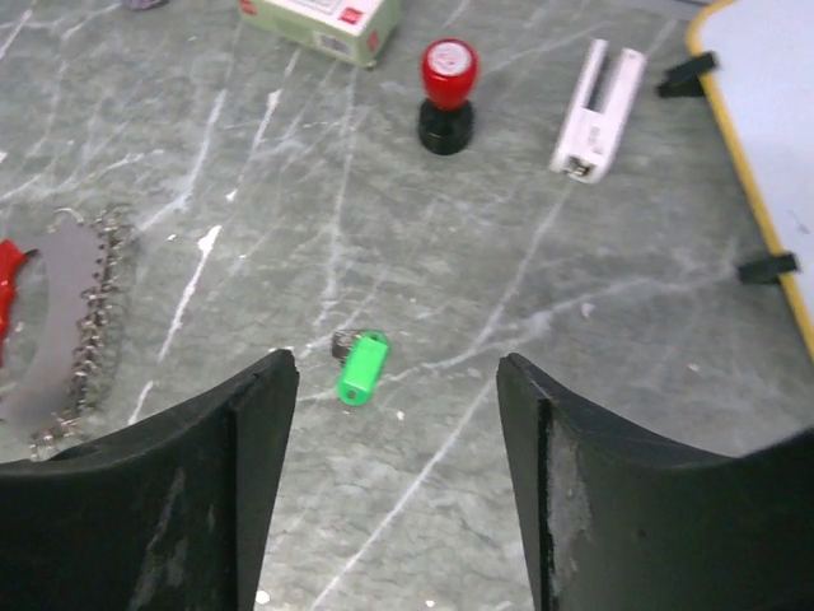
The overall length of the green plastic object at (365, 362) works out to 4.8 centimetres.
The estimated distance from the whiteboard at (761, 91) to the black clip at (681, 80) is 4.9 centimetres.
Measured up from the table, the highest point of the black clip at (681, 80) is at 4.0 centimetres.
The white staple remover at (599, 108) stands 2.8 centimetres high.
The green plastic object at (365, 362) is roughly 2.3 centimetres across.
